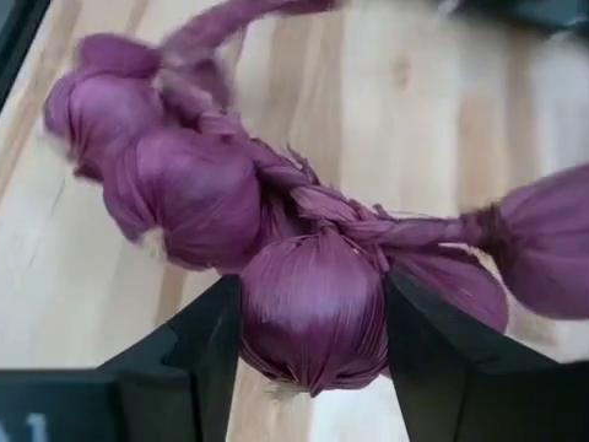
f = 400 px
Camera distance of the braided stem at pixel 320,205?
approximately 4.7 inches
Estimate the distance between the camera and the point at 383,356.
approximately 3.9 inches
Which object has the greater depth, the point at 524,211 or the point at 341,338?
the point at 524,211
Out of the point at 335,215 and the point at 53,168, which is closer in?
the point at 335,215
